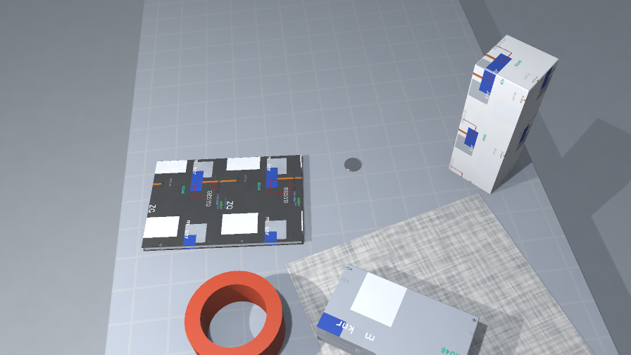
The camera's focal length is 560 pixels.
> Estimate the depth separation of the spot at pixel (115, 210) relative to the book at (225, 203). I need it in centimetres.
82.6
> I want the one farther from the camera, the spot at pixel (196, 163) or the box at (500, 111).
spot at pixel (196, 163)
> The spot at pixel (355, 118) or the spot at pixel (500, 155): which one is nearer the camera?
spot at pixel (500, 155)
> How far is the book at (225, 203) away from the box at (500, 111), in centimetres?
38.0
